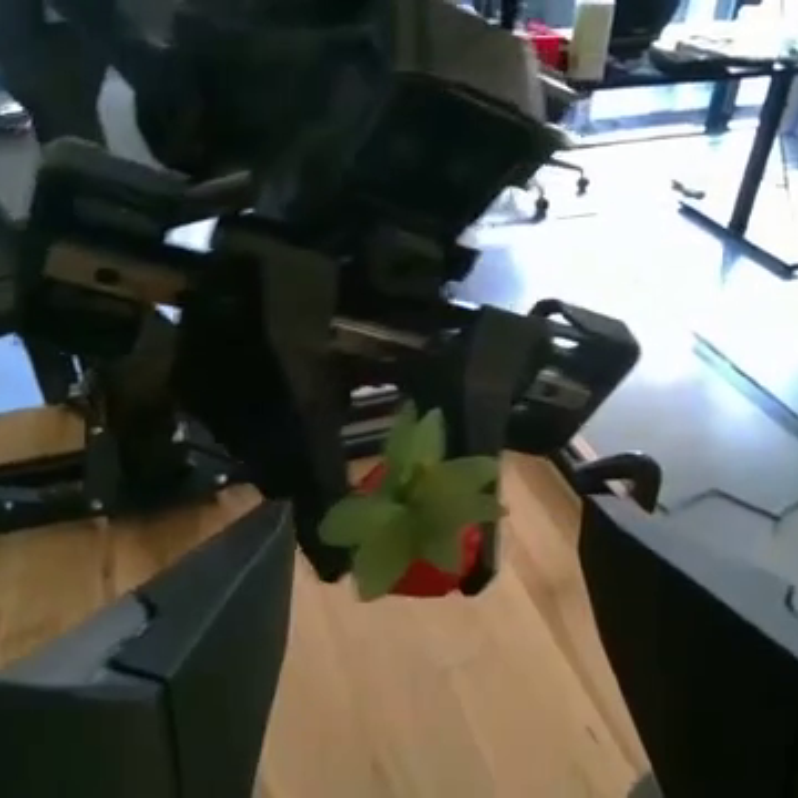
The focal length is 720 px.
Operator: Before grasping the red strawberry at x=424, y=584, what lateral and vertical alignment move is needed? (Unit: centimetres) Number only. Use signs: + is right and up.
Robot: -0.2, -3.4
Operator: Report the depth value at the red strawberry at x=424, y=584. (Unit: centimetres) Number only.
Robot: 15.2
